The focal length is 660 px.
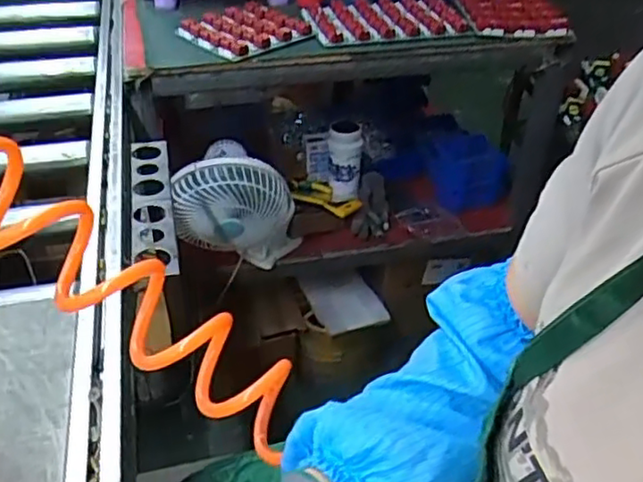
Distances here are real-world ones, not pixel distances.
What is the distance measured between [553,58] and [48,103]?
2.672 feet

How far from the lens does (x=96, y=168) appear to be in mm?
888

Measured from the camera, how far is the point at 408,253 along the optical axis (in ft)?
4.356

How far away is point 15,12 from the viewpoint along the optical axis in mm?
1266

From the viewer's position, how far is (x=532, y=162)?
4.116 feet

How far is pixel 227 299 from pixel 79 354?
0.694 m

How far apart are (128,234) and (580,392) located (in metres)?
0.552

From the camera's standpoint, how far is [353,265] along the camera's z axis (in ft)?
4.329

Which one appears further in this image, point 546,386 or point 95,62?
point 95,62

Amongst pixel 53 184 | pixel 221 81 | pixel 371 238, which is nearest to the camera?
pixel 53 184

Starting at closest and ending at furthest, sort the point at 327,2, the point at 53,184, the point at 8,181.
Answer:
the point at 8,181
the point at 53,184
the point at 327,2

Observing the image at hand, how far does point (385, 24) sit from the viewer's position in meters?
1.086

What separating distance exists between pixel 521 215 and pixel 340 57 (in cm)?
51.1

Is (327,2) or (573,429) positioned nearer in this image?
(573,429)

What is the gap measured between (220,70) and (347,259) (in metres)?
0.468

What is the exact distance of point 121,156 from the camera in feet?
2.734

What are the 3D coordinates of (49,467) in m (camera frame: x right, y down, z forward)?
(-0.202, 0.168, 0.487)

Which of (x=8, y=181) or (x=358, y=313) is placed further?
(x=358, y=313)

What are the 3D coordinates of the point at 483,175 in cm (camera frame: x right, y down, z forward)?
(33.0, -13.4, 133.4)

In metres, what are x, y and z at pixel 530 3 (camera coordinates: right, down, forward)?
(0.366, -0.416, 1.145)

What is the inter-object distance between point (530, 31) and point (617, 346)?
3.062 ft

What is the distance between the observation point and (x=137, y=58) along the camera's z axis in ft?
3.383

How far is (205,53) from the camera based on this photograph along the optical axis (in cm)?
101.1
